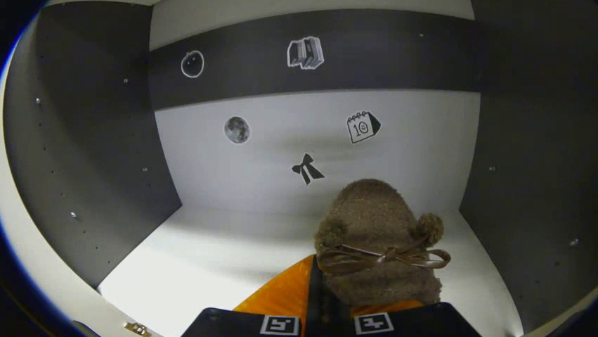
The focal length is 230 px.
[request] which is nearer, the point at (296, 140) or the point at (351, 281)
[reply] The point at (351, 281) is in front.
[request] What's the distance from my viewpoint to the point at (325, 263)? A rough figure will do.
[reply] 114 millimeters.
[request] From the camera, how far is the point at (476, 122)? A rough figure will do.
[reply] That's 231 millimeters.
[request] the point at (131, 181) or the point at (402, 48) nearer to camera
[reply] Closer: the point at (402, 48)
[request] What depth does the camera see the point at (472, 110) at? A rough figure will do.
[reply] About 226 millimeters from the camera.
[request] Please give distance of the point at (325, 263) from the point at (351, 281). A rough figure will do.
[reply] Around 21 millimeters.
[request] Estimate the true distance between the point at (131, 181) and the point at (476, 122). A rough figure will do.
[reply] ~509 millimeters
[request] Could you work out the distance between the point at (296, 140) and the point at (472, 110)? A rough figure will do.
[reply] 248 millimeters
